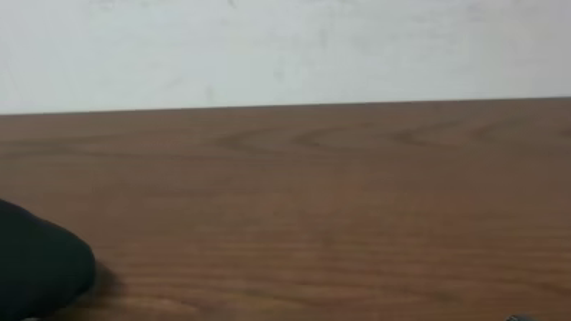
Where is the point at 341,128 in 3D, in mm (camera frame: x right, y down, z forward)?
(66, -37, 556)

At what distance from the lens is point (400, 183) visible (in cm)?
45.1

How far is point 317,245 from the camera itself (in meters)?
0.371

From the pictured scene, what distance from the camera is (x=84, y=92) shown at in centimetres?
59.5

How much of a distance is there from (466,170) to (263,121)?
23.9cm

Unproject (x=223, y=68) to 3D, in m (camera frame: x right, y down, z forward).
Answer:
(-0.078, -0.115, 0.590)

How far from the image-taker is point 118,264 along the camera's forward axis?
1.155 ft

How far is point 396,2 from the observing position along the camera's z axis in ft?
1.850

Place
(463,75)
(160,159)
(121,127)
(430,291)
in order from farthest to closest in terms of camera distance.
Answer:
(463,75), (121,127), (160,159), (430,291)

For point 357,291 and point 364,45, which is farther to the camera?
point 364,45

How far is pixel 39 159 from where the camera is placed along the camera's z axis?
49.8 centimetres

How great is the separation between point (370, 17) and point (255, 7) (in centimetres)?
13.9

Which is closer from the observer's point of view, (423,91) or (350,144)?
(350,144)

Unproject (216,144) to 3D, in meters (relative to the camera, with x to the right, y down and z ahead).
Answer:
(-0.078, -0.017, 0.525)

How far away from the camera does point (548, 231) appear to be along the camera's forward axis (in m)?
0.387

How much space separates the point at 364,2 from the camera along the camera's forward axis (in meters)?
0.562

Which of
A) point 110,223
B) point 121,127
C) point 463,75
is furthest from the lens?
point 463,75

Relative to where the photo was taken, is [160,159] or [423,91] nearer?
[160,159]

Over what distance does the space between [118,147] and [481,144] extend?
403 millimetres

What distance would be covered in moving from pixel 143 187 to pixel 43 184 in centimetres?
10.0

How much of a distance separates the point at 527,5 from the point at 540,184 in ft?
0.825

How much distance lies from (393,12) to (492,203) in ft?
0.882

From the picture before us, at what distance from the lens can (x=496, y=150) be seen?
0.507 meters
